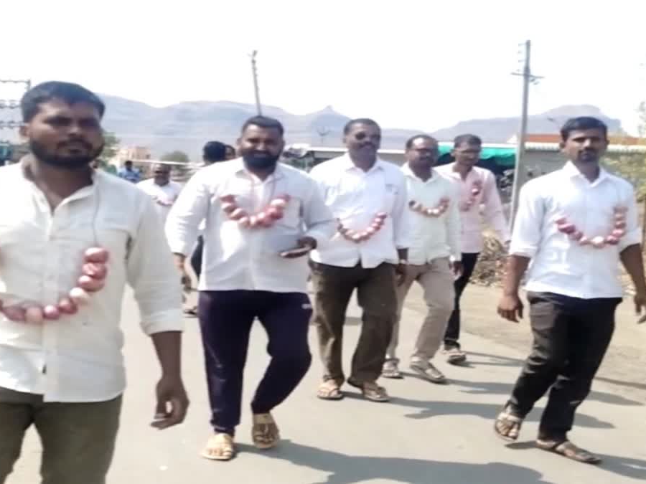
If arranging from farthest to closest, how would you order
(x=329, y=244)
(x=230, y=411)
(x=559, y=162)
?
(x=559, y=162) > (x=329, y=244) > (x=230, y=411)

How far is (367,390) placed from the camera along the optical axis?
25.0ft

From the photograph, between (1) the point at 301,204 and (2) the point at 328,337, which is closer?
(1) the point at 301,204

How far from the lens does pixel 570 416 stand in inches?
249

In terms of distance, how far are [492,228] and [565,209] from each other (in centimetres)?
365

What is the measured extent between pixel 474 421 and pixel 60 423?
3.95 m

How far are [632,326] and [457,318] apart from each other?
3602mm

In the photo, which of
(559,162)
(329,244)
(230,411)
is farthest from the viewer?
(559,162)

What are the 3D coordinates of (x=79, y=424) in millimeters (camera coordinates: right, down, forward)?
(-841, 632, 3747)

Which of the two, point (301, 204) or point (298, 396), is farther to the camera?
point (298, 396)

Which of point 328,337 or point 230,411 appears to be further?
point 328,337

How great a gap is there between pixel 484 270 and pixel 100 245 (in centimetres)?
1475

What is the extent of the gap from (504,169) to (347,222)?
142 feet

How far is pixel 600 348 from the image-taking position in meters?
6.20

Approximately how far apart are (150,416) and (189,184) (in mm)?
1706

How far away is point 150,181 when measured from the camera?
14.1m

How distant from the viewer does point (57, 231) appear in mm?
3688

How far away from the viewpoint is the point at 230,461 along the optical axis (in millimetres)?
6000

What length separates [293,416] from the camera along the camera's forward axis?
23.2 ft

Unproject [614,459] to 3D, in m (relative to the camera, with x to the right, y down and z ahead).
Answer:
(1.68, 1.26, 6.35)

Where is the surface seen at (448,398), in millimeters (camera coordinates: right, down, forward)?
(908, 1129, 7902)

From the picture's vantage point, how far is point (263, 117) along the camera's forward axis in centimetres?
617

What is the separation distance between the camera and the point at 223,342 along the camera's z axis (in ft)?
20.0
